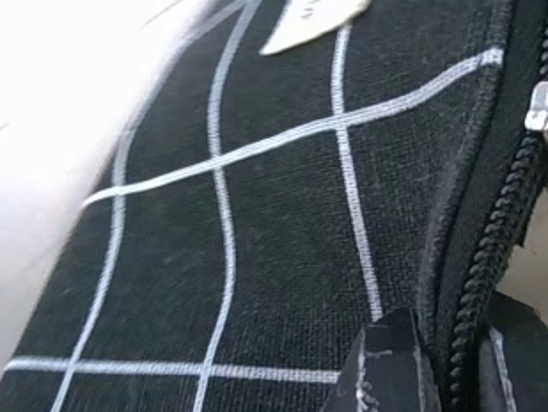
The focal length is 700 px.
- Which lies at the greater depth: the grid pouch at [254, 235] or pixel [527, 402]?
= grid pouch at [254, 235]
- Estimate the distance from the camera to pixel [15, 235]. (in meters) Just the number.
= 0.186
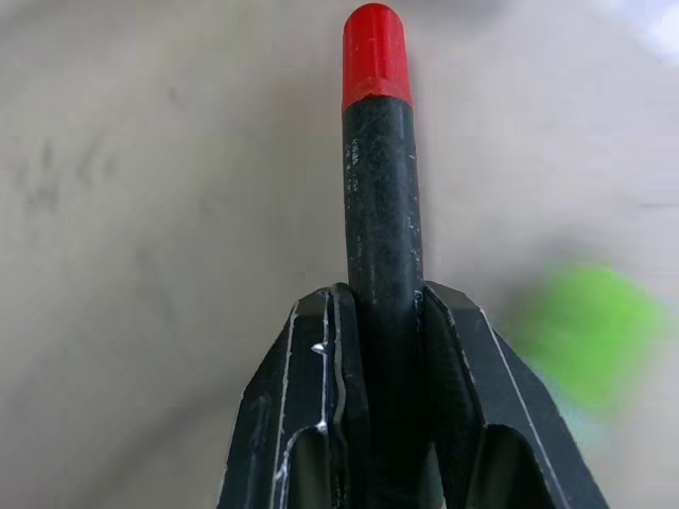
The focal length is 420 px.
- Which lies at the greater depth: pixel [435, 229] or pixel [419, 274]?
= pixel [435, 229]
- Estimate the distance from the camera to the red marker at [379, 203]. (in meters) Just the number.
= 0.090
